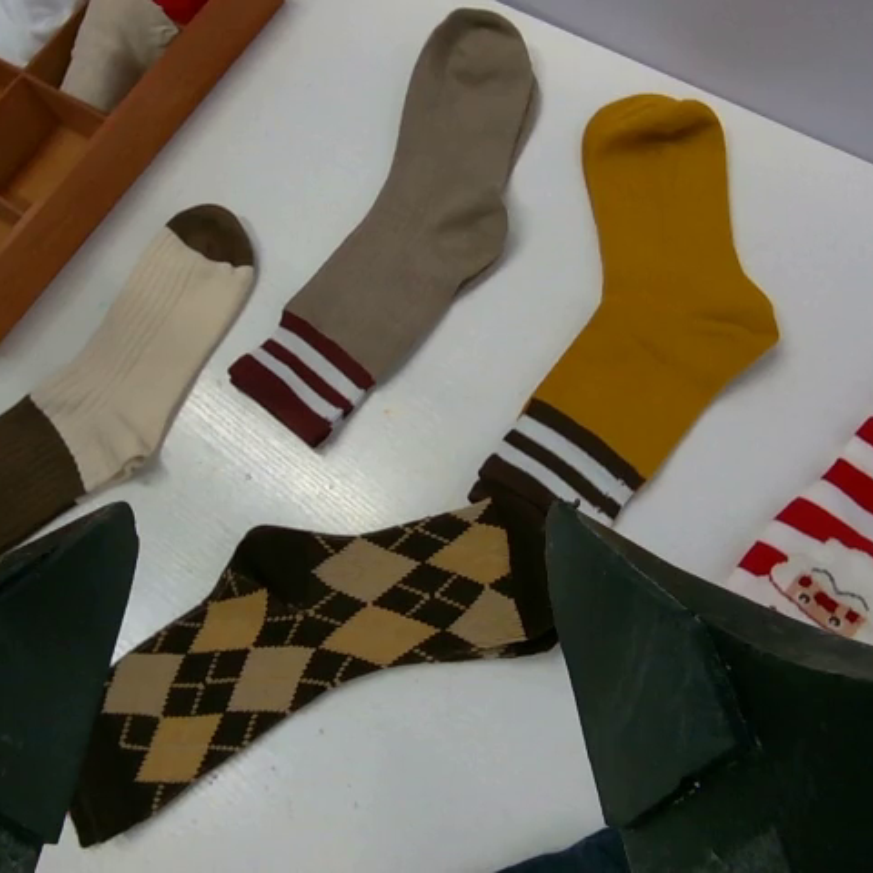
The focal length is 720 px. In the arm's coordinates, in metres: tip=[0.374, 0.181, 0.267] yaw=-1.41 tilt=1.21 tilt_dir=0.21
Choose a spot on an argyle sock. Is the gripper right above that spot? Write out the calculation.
Argyle sock: at (308, 613)
Spot straight below the gripper: (420, 619)
Gap right in the image ≈ -0.061 m
Gap up in the image ≈ 0.003 m
Image right, in the arm's axes = (cos(yaw), sin(yaw)) = (cos(-1.41), sin(-1.41)) = (0.160, -0.987)
Image up, in the arm's axes = (-sin(yaw), cos(yaw)) = (0.987, 0.160)
Move = gap right × image right + gap up × image up = -0.061 × (0.160, -0.987) + 0.003 × (0.987, 0.160) = (-0.007, 0.061) m
New position = tip + move = (0.374, 0.181) + (-0.007, 0.061) = (0.367, 0.242) m
Length of the move = √((-0.007)² + 0.061²) = 0.061 m
Lined up (within 0.02 m)? 0.061 ≥ 0.02, so no
